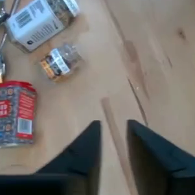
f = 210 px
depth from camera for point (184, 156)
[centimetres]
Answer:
7.0 cm
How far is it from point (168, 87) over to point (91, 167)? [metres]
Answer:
0.216 m
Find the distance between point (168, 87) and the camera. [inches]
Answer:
10.1 in
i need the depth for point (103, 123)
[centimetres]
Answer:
26.7 cm
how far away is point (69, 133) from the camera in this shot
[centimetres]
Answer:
27.7 cm
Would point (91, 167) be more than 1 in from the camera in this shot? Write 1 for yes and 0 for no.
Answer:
1
